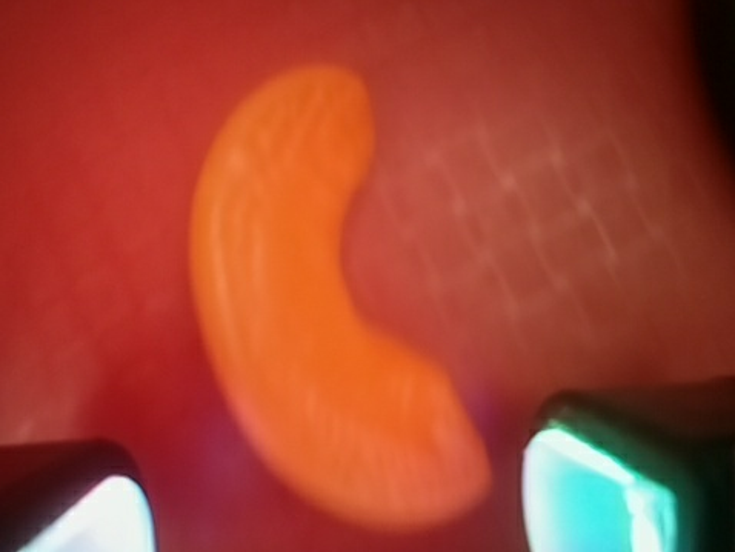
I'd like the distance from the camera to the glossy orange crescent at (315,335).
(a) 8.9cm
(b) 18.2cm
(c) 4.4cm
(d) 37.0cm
(a) 8.9cm
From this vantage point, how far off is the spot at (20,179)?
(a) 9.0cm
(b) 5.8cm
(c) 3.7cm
(a) 9.0cm
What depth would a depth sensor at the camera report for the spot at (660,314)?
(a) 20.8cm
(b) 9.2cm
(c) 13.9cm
(b) 9.2cm
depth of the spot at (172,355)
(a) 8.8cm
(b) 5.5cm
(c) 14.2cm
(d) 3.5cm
(a) 8.8cm
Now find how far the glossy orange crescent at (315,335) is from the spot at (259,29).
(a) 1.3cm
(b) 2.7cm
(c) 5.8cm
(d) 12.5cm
(c) 5.8cm
